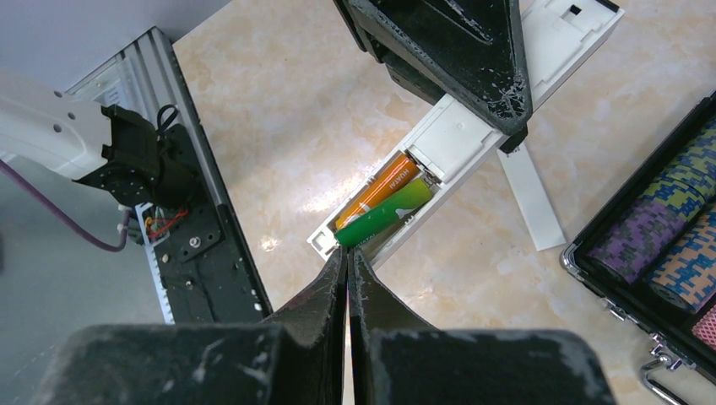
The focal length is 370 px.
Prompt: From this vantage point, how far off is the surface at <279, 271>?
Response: 17.0 inches

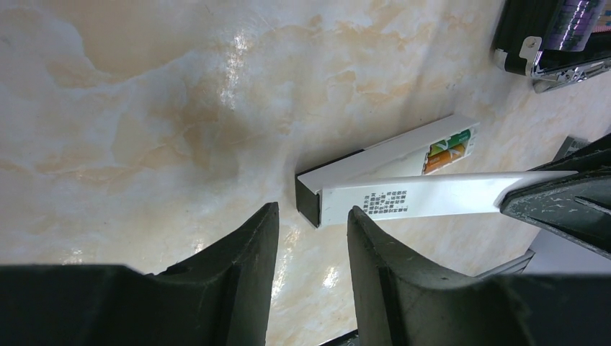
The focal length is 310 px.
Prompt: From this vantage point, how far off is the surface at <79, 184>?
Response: 4.7 inches

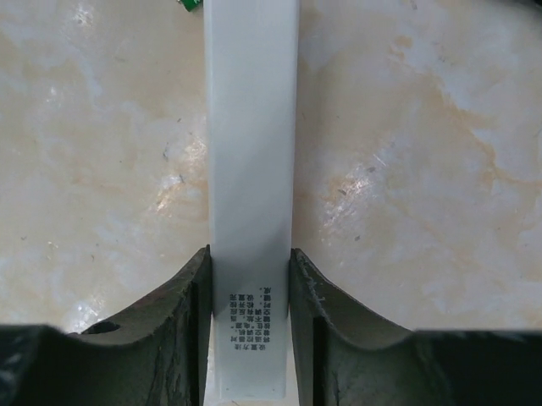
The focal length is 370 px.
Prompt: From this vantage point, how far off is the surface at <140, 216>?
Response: 6.1 inches

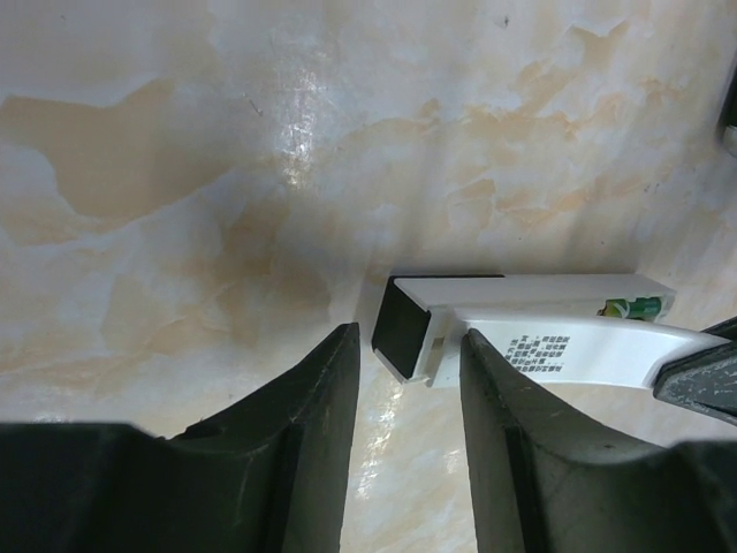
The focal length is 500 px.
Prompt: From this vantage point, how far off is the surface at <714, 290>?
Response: 11.9 inches

